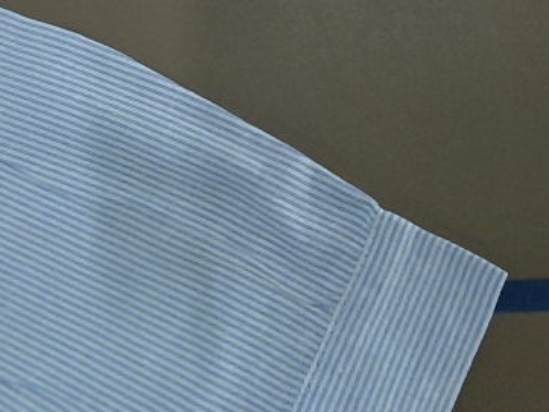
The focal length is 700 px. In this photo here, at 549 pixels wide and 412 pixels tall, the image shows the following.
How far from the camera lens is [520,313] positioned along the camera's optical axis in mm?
218

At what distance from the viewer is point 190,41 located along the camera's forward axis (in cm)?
23.9

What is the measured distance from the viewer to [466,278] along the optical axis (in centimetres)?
21.9

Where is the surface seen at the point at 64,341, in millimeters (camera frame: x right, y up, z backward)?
(-68, -44, -235)

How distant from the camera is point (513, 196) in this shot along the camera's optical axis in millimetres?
222

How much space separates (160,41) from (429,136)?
9.7cm

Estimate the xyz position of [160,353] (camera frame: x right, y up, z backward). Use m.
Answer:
(-0.036, -0.047, -0.230)

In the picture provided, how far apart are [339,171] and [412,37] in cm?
5.1

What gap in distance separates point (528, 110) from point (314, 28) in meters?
0.075

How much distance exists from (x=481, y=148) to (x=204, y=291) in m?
0.100

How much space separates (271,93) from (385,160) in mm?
44

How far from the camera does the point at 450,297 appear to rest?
219 mm

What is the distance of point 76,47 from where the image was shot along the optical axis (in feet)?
0.799

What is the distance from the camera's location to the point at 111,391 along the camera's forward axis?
231 mm

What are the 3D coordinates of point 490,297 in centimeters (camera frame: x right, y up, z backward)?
(6.6, -2.8, -21.8)

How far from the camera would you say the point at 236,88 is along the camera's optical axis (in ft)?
0.774

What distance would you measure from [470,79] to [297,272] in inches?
3.33

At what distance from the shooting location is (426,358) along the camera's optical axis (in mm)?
219
